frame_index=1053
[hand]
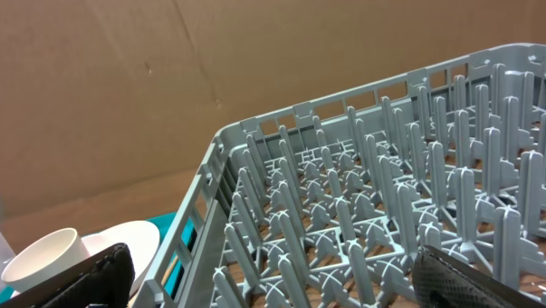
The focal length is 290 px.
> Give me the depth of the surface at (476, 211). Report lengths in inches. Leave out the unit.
10.6
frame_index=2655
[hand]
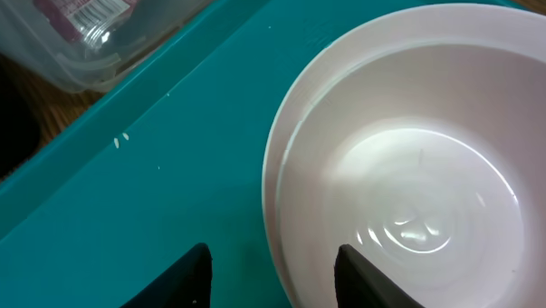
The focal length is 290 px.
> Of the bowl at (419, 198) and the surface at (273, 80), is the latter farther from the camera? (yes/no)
yes
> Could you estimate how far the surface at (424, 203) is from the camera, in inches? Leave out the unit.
5.5
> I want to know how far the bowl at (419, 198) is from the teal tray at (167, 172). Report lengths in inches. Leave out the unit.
5.1
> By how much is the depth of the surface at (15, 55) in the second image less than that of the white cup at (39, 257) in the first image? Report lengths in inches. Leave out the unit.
7.3
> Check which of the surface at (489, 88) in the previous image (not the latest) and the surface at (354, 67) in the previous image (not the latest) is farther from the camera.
surface at (354, 67) in the previous image (not the latest)
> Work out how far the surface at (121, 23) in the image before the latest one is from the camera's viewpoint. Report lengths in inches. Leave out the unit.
20.9
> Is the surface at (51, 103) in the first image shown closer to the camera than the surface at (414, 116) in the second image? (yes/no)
no
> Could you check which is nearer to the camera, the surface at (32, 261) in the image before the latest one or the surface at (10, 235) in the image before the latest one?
surface at (32, 261) in the image before the latest one
